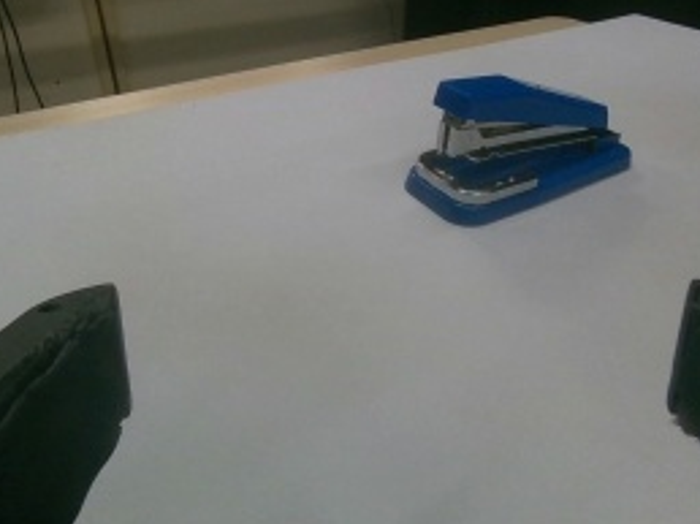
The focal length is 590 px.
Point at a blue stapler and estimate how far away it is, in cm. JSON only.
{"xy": [527, 145], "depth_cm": 31.1}
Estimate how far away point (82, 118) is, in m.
0.451
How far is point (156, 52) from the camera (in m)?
1.469
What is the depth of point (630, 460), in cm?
18.5
